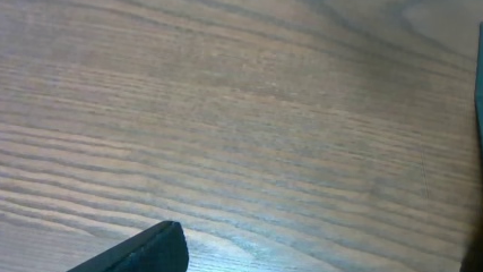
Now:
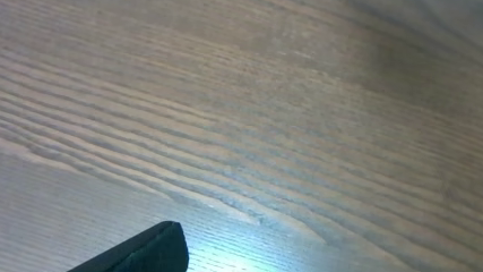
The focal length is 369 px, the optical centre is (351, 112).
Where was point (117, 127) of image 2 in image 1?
[28, 169]
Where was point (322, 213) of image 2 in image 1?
[247, 228]
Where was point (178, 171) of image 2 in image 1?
[95, 205]
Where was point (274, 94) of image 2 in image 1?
[188, 116]
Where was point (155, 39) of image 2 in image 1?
[62, 76]
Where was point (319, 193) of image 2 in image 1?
[242, 208]
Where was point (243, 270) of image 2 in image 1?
out of view
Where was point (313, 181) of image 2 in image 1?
[235, 198]
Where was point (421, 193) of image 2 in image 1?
[345, 195]
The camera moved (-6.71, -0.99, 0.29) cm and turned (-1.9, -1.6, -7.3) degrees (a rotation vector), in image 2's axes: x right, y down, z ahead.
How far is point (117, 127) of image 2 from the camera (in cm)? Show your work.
Same point in image 1: (28, 169)
Lens distortion: too large to triangulate
Estimated depth: about 31.6 cm
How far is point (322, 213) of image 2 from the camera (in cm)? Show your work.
Same point in image 1: (247, 228)
Lens distortion: small
Corrected for the turn = (247, 228) rotated by (1.9, 1.6, 7.3) degrees = (246, 201)
Shift in x = 246 - 322 = -76 px
Pixels from centre = 246 - 351 = -105 px
Depth = (focal length * move right - pixels from centre * move ahead) / shift = (369 * (-6.71) - (-105) * 0.29) / (-76) = (-2475.99 - (-30.45)) / (-76) = -2445.54 / (-76) = 32.2 cm
